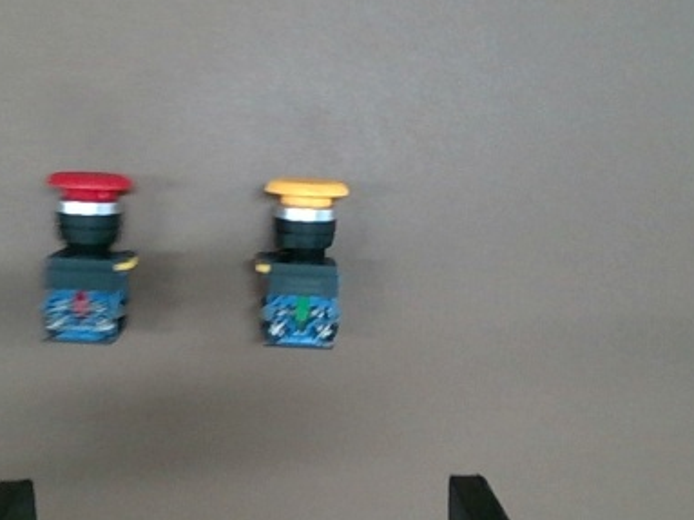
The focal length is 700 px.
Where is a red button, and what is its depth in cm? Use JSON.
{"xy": [80, 185], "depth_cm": 31.8}
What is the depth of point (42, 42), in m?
0.34
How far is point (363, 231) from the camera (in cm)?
35.6
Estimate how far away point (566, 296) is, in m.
0.36
